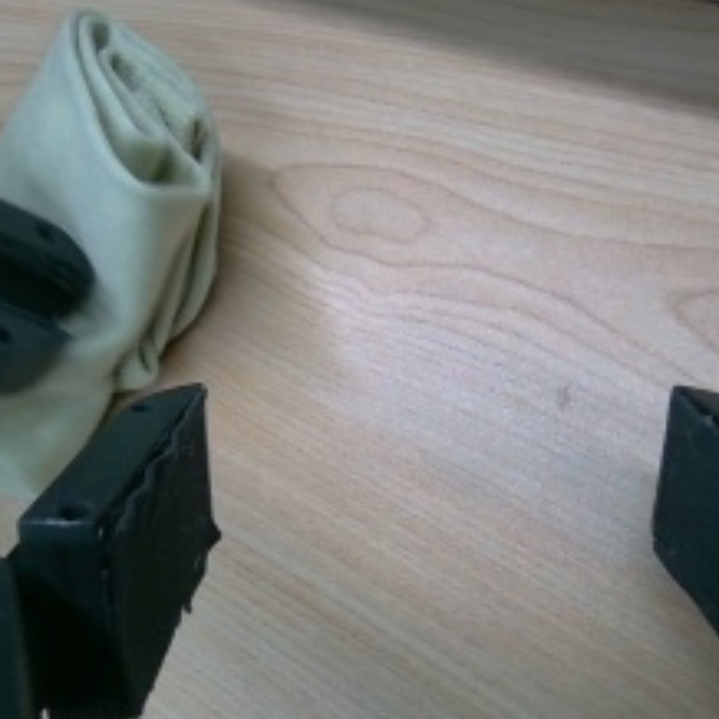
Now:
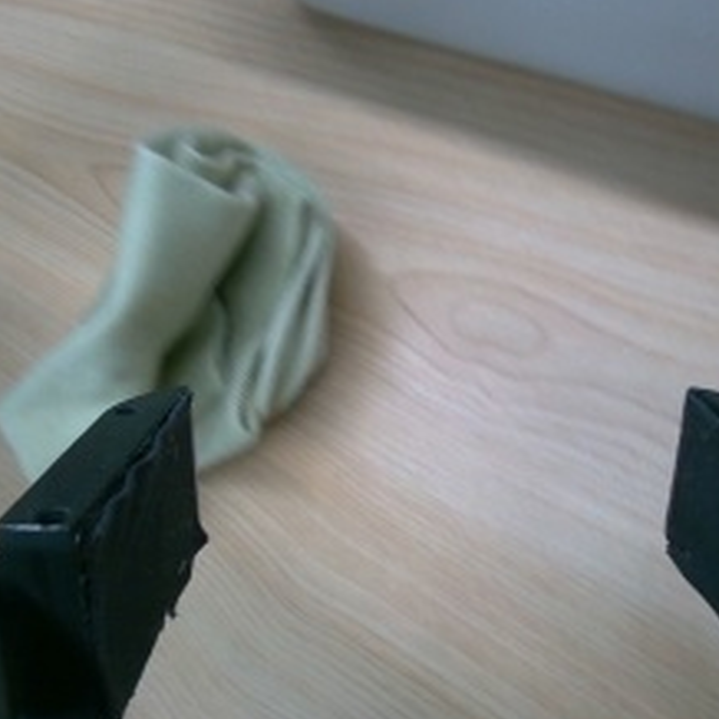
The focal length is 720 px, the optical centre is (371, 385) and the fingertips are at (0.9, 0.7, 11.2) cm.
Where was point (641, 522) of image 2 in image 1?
[524, 408]
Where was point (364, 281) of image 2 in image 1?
[242, 180]
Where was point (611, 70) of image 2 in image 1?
out of view
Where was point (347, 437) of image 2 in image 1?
[225, 343]
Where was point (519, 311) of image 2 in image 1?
[401, 196]
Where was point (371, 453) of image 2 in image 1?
[247, 357]
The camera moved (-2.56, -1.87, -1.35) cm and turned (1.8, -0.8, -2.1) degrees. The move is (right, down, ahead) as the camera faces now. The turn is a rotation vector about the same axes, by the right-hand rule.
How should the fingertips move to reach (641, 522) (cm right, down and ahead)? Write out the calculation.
In image 1: (524, 408)
Lens distortion: small
Corrected for the turn = (524, 408) rotated by (-1.8, 0.8, 2.1) degrees = (533, 437)
Shift in x = 533 - 641 = -108 px
Pixels from centre = 533 - 371 = 162 px
Depth = (focal length * move right - pixels from centre * move ahead) / shift = (720 * (-2.56) - 162 * (-1.35)) / (-108) = (-1843.2 - (-218.7)) / (-108) = -1624.5 / (-108) = 15.0 cm
Right of the camera = (x - centre x) * depth / focal length = (641 - 371) * 15.0 / 720 = 5.6 cm
Down from the camera = (y - centre y) * depth / focal length = (522 - 385) * 15.0 / 720 = 2.9 cm
From the fingertips = (right, down, depth) - fingertips = (5.6, 2.9, 15.0) - (0.9, 0.7, 11.2) = (4.7, 2.2, 3.8) cm
Between the fingers? no
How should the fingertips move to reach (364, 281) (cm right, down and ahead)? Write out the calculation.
In image 1: (242, 180)
Lens distortion: small
Corrected for the turn = (242, 180) rotated by (-1.8, 0.8, 2.1) degrees = (260, 200)
Shift in x = 260 - 364 = -104 px
Pixels from centre = 260 - 371 = -111 px
Depth = (focal length * move right - pixels from centre * move ahead) / shift = (720 * (-2.56) - (-111) * (-1.35)) / (-104) = (-1843.2 - 149.85) / (-104) = -1993.05 / (-104) = 19.2 cm
Right of the camera = (x - centre x) * depth / focal length = (364 - 371) * 19.2 / 720 = -0.2 cm
Down from the camera = (y - centre y) * depth / focal length = (281 - 385) * 19.2 / 720 = -2.8 cm
From the fingertips = (right, down, depth) - fingertips = (-0.2, -2.8, 19.2) - (0.9, 0.7, 11.2) = (-1.1, -3.5, 8.0) cm
Between the fingers? no
